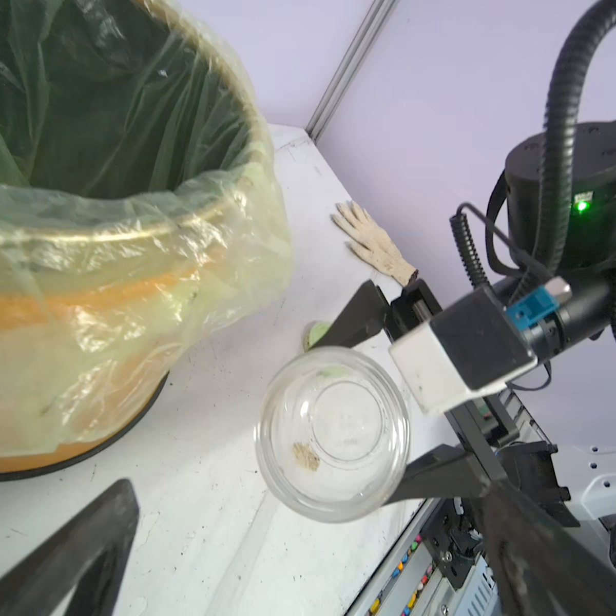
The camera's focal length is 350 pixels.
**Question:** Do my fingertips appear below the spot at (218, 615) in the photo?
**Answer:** No.

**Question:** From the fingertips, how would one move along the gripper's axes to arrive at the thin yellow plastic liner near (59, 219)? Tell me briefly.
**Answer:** Looks like 8.5 cm left, 6.0 cm up and 5.1 cm forward.

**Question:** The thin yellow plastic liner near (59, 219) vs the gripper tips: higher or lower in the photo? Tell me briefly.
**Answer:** The thin yellow plastic liner near (59, 219) is higher in the photo.

